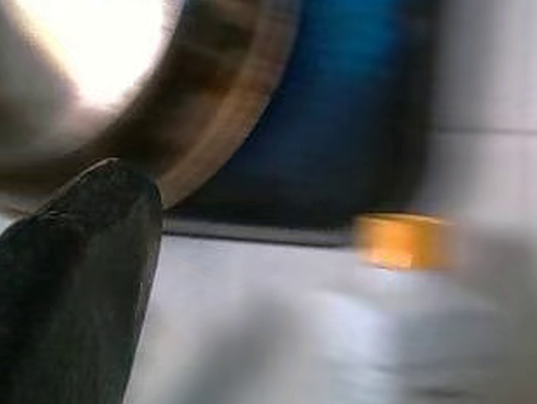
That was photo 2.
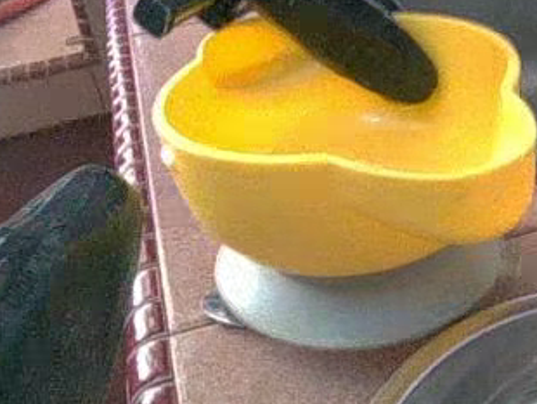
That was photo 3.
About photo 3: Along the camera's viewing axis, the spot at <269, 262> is 19.1 cm out.
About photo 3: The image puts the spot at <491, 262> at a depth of 23.1 cm.
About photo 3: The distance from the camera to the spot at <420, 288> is 22.2 cm.
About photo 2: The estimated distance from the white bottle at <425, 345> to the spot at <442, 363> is 1.3 cm.
